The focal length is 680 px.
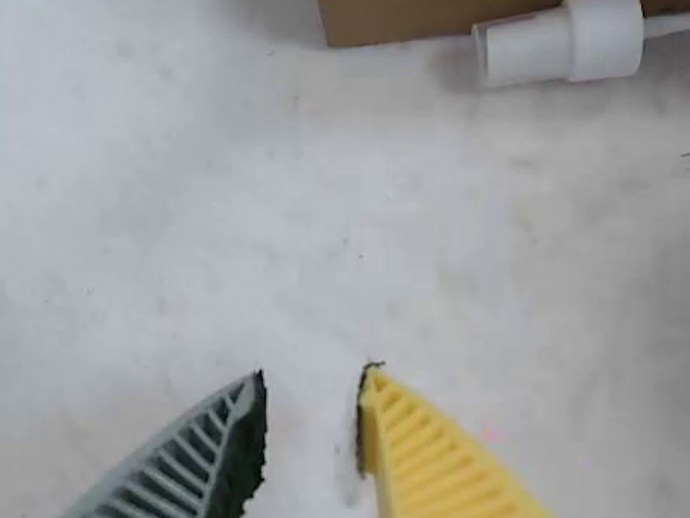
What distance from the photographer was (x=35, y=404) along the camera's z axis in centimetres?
18.3

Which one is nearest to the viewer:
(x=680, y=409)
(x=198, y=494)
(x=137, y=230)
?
(x=198, y=494)

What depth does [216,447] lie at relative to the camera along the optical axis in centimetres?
10.7

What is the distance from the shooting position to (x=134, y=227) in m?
0.202

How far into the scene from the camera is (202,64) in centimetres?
22.2

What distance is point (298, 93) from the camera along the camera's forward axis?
0.214 metres

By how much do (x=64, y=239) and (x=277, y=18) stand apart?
9.8 cm

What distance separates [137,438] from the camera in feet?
0.582

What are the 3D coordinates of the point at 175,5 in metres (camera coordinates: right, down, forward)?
(-0.057, -0.086, 0.233)

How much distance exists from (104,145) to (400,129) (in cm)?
9.3

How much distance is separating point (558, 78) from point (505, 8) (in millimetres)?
26

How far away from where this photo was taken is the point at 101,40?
0.230m

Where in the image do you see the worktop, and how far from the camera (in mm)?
(55, 211), 206 mm

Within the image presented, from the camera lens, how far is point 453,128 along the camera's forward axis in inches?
8.02

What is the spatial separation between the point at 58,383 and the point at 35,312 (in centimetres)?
2.3

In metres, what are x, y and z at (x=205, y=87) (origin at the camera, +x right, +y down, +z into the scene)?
(-0.044, -0.055, 0.218)

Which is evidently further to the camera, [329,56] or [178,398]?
[329,56]
